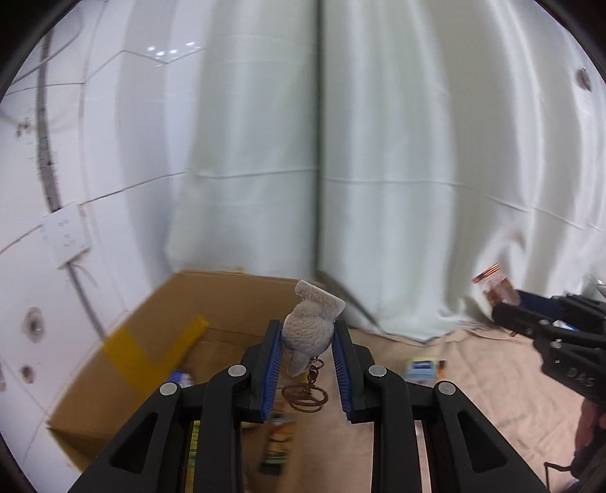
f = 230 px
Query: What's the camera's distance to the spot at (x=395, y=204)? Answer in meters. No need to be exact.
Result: 0.31 m
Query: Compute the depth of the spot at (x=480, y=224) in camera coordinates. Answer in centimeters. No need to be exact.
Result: 30 cm
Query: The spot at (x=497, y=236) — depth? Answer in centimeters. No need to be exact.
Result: 28 cm
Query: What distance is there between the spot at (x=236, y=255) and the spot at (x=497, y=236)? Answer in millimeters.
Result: 408 mm
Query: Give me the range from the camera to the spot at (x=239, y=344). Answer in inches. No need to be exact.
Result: 16 in
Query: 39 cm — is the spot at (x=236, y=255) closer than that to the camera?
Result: yes
